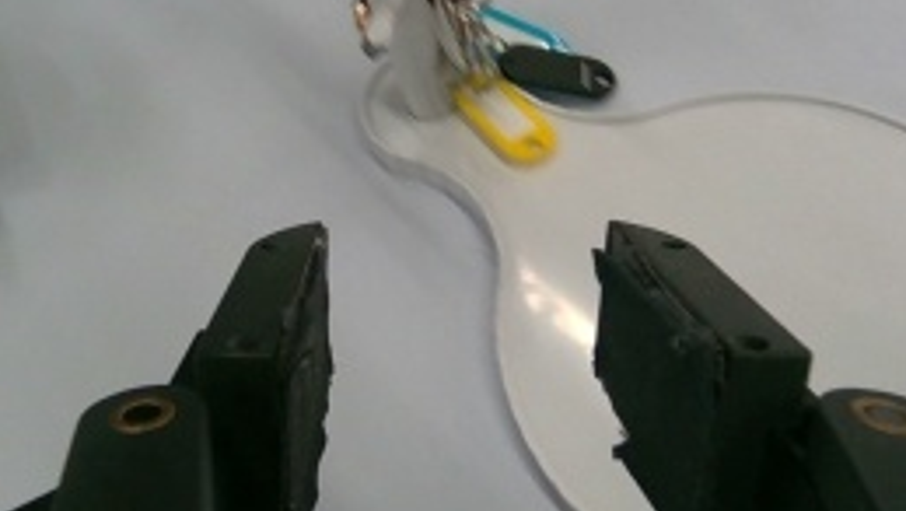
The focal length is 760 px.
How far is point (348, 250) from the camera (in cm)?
29.7
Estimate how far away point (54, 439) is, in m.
0.29
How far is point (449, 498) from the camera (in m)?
0.25
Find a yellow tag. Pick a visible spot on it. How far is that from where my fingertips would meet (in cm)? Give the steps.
Where the fingertips would meet: pixel (461, 285), depth ~ 11.2 cm
Yellow tag: pixel (498, 110), depth ~ 29.1 cm
Ahead = object depth - fingertip depth = 29.1 - 11.2 = 17.9 cm
Right of the fingertips ~ 2.8 cm
Down from the fingertips ~ -5.6 cm
Total distance = sqrt(ahead**2 + right**2 + down**2) = sqrt(17.9**2 + 2.8**2 + (-5.6)**2) = 19.0 cm
